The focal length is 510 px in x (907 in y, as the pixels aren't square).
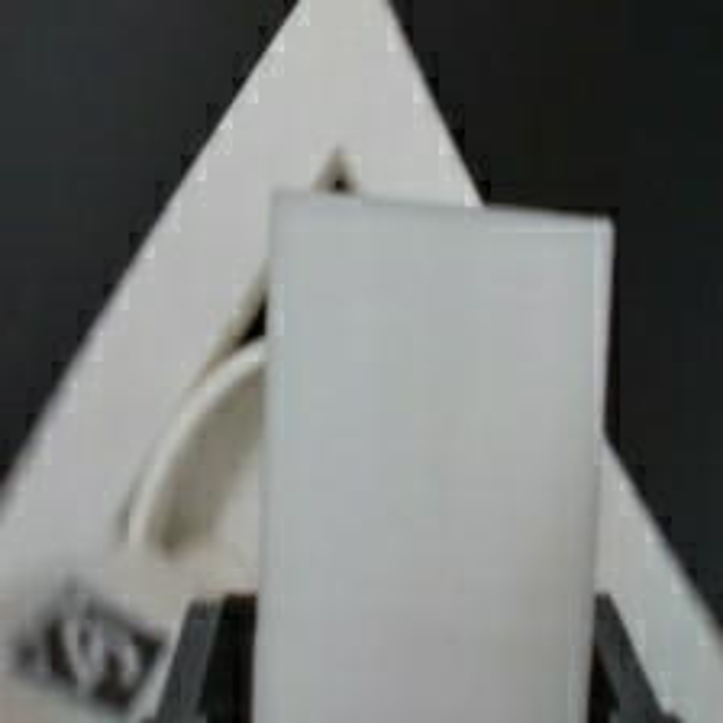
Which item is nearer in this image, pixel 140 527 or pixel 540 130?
pixel 140 527

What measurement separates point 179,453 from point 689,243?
0.147 meters

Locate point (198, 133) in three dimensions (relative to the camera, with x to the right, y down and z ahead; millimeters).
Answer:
(-48, -36, 147)

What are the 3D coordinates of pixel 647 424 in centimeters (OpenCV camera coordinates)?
(8.3, 1.1, 15.2)

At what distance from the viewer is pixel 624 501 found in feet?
0.401

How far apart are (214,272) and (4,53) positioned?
83 millimetres

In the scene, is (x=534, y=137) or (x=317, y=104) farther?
(x=534, y=137)

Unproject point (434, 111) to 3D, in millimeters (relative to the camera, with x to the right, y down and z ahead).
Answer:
(16, -32, 119)

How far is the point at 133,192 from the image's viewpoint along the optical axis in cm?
14.7

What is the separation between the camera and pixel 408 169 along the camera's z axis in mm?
119

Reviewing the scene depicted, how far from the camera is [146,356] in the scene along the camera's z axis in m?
0.119

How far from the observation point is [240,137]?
11.8cm

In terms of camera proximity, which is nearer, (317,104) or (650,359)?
(317,104)

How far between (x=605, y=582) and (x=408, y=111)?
79mm

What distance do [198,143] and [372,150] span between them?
5.8 centimetres

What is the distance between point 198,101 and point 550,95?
4.01 inches

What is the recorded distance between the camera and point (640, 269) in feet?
0.496

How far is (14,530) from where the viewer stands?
11.9 centimetres

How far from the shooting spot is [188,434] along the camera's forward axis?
121 millimetres

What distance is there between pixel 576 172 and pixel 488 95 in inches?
1.13

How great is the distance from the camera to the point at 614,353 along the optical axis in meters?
0.151
